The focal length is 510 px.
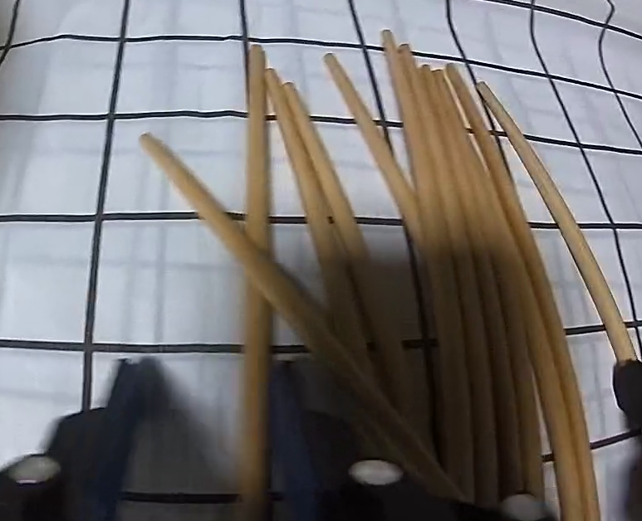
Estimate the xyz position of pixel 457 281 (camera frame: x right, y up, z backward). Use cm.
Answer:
(4.2, -0.7, -15.4)

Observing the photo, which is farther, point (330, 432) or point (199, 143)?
point (199, 143)

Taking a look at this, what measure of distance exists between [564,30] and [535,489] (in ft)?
0.697

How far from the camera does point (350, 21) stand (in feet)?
0.649

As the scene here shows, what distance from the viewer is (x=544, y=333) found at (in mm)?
152

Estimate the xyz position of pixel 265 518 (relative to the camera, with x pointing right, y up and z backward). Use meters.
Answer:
(-0.011, -0.065, -0.117)

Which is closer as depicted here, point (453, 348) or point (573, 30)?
point (453, 348)

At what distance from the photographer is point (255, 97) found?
0.549 ft

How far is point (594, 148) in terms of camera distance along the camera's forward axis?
0.201m

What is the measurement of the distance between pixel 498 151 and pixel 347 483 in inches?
5.74

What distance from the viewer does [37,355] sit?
0.119 m

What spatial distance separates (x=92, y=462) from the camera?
7.4 cm

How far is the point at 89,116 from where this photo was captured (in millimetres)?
153

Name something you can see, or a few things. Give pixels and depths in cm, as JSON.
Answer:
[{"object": "white checked cloth", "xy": [39, 108], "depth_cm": 15.0}]

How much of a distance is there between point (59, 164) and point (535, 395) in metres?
0.166

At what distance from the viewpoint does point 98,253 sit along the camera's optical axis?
13.5 centimetres

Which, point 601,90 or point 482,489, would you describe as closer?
point 482,489

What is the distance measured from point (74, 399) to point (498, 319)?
4.86 inches
